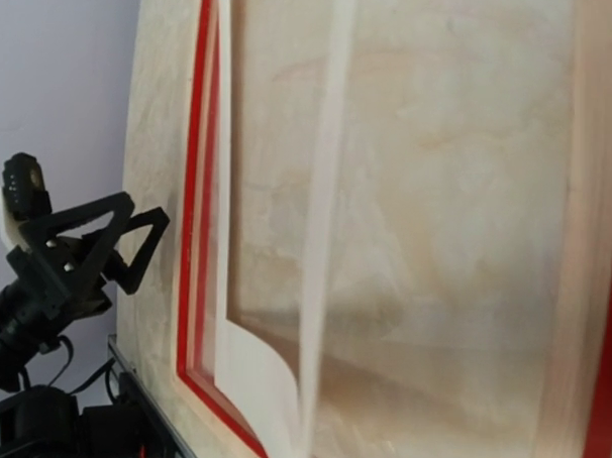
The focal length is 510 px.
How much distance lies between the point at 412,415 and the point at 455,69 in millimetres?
137

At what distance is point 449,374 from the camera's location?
0.184 m

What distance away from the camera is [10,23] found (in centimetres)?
59.3

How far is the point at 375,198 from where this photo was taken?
8.91 inches

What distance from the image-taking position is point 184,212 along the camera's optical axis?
400mm

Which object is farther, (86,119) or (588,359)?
(86,119)

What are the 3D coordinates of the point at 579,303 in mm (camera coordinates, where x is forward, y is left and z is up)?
(142, -81, -22)

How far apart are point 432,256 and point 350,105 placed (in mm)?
89

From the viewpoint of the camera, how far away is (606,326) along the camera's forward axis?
13.4 centimetres

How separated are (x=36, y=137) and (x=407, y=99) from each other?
583mm

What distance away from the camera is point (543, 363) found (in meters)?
0.151

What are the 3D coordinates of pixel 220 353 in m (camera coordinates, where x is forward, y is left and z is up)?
(0.362, 0.061, -0.090)

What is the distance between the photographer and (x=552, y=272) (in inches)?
5.94

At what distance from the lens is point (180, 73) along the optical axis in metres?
0.471

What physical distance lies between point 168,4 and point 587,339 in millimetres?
531

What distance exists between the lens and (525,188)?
161 mm

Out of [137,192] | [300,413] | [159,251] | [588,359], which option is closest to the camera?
[588,359]

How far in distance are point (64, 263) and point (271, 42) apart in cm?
20.2

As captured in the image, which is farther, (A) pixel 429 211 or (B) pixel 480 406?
(A) pixel 429 211

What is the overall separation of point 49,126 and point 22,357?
37.3cm

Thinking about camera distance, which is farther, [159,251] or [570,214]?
[159,251]

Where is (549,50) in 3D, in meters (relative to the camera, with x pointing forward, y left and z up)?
(0.152, -0.079, 0.057)

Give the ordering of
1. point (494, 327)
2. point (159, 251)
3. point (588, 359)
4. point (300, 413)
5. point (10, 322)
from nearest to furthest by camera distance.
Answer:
point (588, 359) < point (494, 327) < point (300, 413) < point (10, 322) < point (159, 251)
